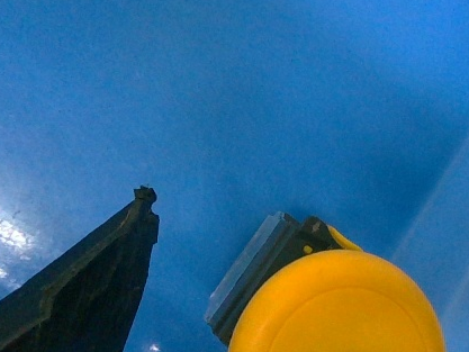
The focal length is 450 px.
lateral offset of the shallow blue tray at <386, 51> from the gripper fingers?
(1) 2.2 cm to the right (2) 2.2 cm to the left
1

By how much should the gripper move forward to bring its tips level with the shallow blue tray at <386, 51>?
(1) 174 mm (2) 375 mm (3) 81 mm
3

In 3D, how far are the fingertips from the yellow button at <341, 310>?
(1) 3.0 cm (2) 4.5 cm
1

